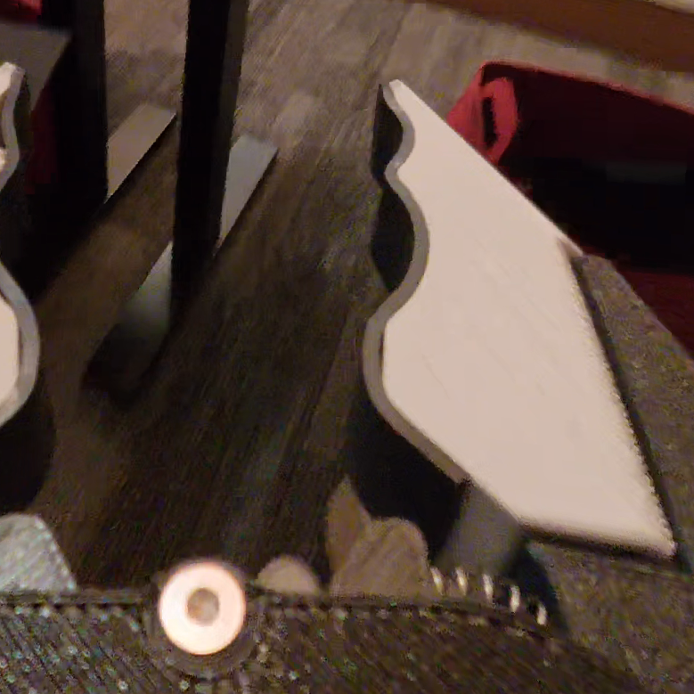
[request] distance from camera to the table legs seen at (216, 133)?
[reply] 87.4 centimetres
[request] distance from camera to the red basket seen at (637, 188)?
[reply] 80.8 centimetres
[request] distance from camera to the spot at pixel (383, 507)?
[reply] 8.3 centimetres
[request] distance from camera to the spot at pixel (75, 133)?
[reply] 93.7 centimetres
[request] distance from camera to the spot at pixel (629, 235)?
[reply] 86.6 centimetres
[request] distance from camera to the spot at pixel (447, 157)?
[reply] 11.0 centimetres
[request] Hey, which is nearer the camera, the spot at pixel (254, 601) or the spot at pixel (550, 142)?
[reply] the spot at pixel (254, 601)
